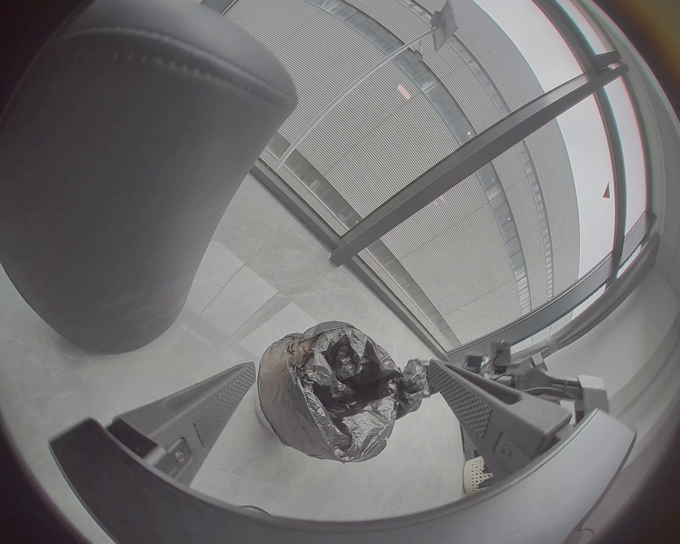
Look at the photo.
What's the camera depth reading for point (423, 428)? -> About 705 millimetres from the camera.
Are the camera and point (207, 353) separated by more than 700 millimetres? (yes/no) -> no
hey which is further back, point (501, 235) or point (213, 350) -> Point (501, 235) is further.
Which is the more faraway one, point (279, 151) or point (212, 292)? -> Point (279, 151), I'd say.
Please report the distance between the lens and point (479, 333). -> 1273 millimetres, roughly.
How far does point (212, 292) sit from point (479, 333)? -> The distance is about 1789 millimetres.
